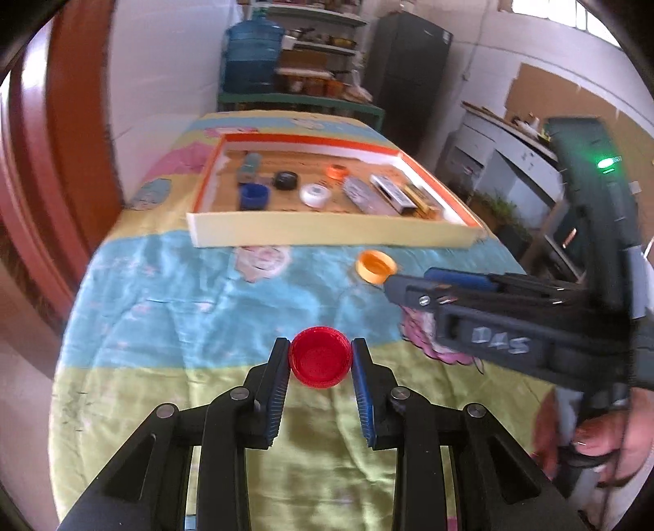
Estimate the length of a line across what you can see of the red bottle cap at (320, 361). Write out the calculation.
Physical size ≈ 3.0 cm
Edge pixels: (320, 326), (320, 388)
Size in the image = 388 − 326 = 62 px
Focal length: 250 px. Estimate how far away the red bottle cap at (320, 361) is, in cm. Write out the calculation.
Distance = focal length × physical size ÷ size in the image = 250 × 3.0 ÷ 62 = 12.1 cm
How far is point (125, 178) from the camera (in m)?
0.218
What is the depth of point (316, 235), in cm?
20.7
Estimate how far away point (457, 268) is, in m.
0.235
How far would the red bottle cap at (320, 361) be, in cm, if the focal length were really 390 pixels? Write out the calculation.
Distance = focal length × physical size ÷ size in the image = 390 × 3.0 ÷ 62 = 18.9 cm
